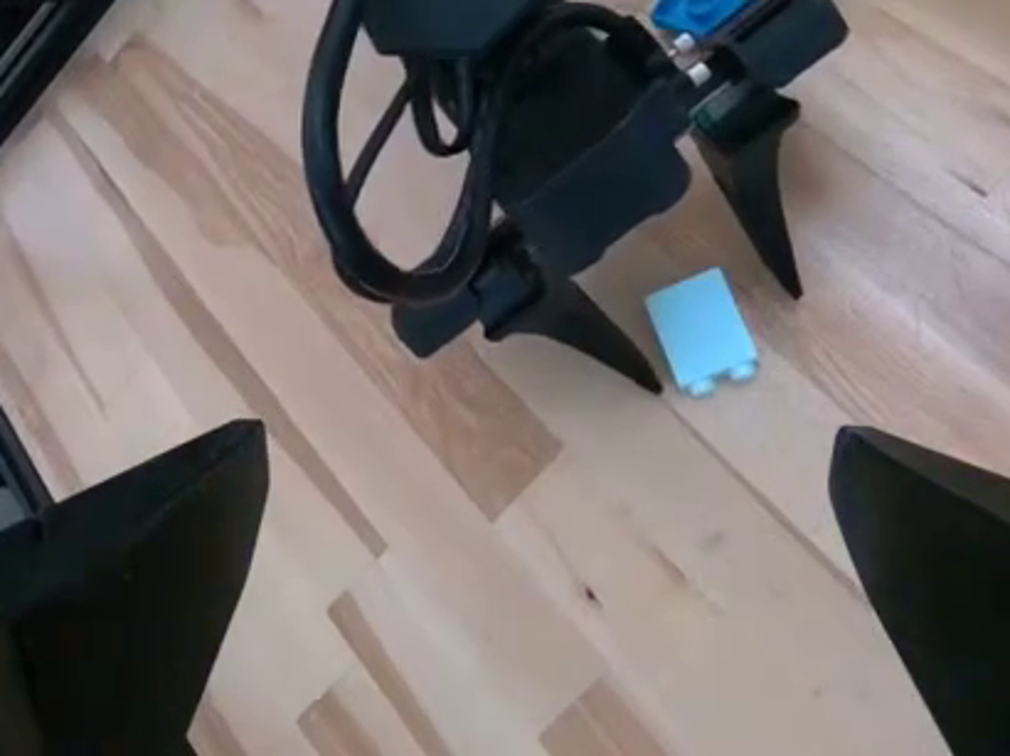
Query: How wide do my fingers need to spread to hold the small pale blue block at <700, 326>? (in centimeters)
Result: 3.3 cm.
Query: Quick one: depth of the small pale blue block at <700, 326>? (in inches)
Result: 12.3 in.
